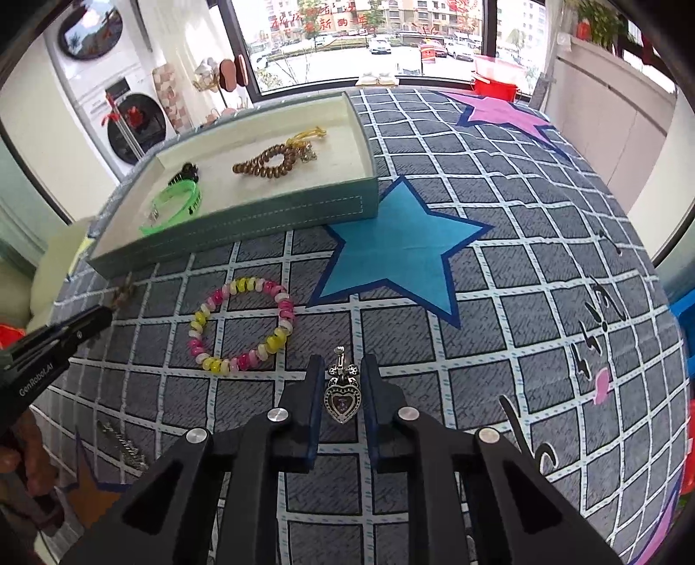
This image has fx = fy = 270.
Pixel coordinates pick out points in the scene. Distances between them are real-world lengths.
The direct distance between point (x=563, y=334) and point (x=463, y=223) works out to 10 centimeters.
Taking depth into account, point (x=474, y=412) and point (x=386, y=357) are 6 centimeters apart.
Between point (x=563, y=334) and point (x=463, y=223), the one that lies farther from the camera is point (x=463, y=223).
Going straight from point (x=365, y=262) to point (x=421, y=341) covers 6 centimeters.
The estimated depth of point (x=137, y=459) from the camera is 11 centimeters.
